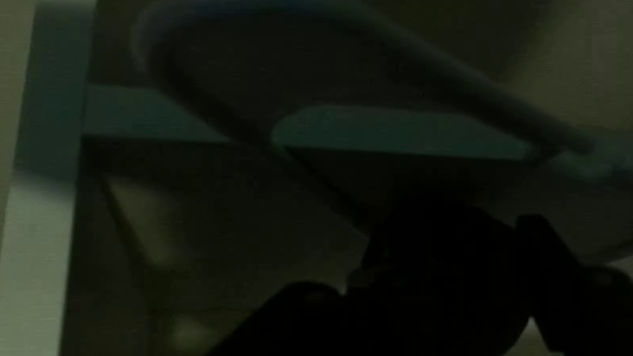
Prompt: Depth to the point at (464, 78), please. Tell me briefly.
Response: I'd say 10.2 cm.

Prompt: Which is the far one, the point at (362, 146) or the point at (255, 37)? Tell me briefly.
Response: The point at (362, 146), it's more distant.

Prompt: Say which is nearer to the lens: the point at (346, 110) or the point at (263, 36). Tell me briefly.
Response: That's the point at (263, 36).

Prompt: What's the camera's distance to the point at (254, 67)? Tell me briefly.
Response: I'd say 9.7 cm.

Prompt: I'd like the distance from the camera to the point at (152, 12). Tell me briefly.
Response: It's 8.5 cm away.

